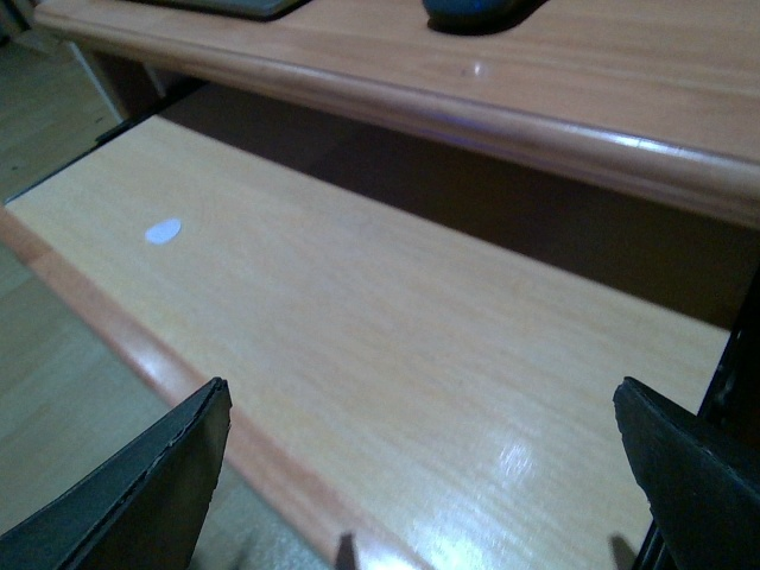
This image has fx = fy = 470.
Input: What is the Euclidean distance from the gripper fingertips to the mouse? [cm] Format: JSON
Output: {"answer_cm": 24.0}
